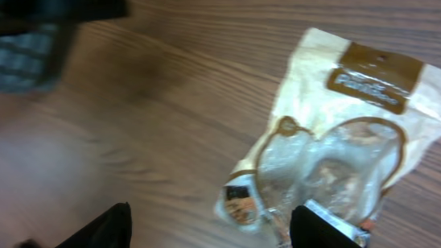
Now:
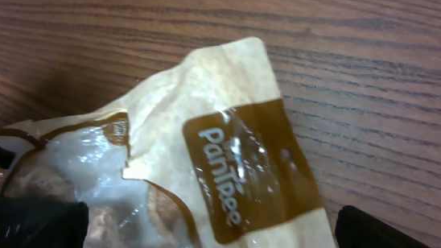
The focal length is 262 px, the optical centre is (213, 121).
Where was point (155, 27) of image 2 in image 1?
[323, 20]
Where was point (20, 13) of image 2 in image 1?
[217, 12]
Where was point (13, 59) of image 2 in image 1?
[213, 43]
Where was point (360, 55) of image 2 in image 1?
out of view
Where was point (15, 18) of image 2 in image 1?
[213, 16]
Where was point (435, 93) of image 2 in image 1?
out of view
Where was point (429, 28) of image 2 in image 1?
out of view
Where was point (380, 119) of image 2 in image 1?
out of view
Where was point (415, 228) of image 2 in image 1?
out of view
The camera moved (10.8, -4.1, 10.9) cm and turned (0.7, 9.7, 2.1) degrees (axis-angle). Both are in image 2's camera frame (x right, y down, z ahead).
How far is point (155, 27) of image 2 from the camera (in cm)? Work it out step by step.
Match in image 1: (323, 20)
Lens distortion: small
Corrected for the turn = (323, 20) rotated by (-0.7, -9.7, -2.1) degrees = (270, 26)
Disparity in x = 270 - 155 = 115 px
Pixels from centre = 270 - 213 = 57 px
Depth = (focal length * move right - pixels from centre * move ahead) / disparity = (262 * 10.8 - 57 * 10.9) / 115 = (2829.6 - 621.3) / 115 = 2208.3 / 115 = 19.2 cm
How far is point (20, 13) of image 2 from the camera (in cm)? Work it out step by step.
Match in image 1: (217, 12)
Lens distortion: small
Corrected for the turn = (217, 12) rotated by (-0.7, -9.7, -2.1) degrees = (168, 15)
Disparity in x = 168 - 20 = 148 px
Pixels from centre = 168 - 213 = -45 px
Depth = (focal length * move right - pixels from centre * move ahead) / disparity = (262 * 10.8 - (-45) * 10.9) / 148 = (2829.6 - (-490.5)) / 148 = 3320.1 / 148 = 22.4 cm
